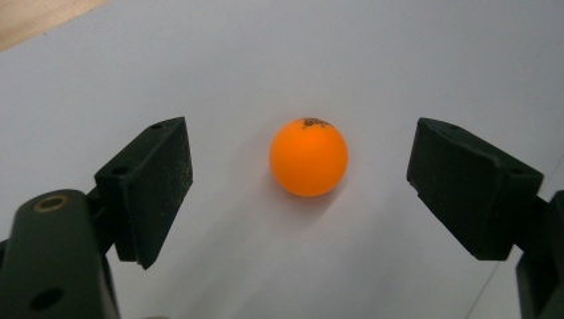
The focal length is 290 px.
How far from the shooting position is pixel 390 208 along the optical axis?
0.537 ft

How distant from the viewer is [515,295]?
5.91 inches

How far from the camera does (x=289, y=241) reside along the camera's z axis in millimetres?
151

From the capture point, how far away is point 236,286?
0.459 feet

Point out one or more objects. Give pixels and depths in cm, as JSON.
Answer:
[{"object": "orange ball", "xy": [307, 157], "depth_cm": 13.3}]

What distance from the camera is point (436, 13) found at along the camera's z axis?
0.24m

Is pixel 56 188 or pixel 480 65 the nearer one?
pixel 56 188

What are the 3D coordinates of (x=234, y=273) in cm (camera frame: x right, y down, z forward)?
(-2.3, 5.6, 14.2)

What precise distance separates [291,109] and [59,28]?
6.76 inches

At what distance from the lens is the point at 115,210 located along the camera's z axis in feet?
0.23

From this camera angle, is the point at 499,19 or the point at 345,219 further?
the point at 499,19

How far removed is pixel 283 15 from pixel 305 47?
0.04 m

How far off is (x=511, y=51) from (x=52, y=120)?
1.077 ft

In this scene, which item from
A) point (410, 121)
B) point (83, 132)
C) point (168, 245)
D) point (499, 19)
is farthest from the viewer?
point (499, 19)

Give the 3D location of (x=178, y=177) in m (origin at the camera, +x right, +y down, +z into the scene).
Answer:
(-0.034, 0.006, 0.094)

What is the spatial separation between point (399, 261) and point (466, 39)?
0.19m

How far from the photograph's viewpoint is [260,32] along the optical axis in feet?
0.69

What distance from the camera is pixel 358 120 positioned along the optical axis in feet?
0.61
